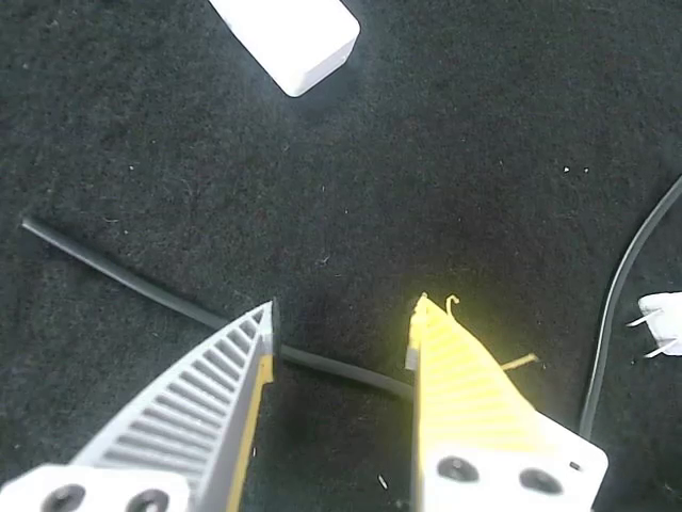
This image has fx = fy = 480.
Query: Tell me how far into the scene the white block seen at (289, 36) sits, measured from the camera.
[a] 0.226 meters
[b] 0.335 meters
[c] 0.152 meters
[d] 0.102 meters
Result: c
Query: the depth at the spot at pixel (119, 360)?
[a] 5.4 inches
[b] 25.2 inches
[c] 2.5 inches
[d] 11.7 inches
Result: a
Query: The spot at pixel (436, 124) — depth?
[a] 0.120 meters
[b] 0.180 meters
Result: b
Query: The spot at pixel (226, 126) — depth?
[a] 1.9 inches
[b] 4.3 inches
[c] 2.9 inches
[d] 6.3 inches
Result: d
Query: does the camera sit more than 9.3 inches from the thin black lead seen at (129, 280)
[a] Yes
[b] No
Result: b
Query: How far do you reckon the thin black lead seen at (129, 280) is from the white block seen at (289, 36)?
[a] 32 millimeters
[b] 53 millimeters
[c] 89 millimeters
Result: c
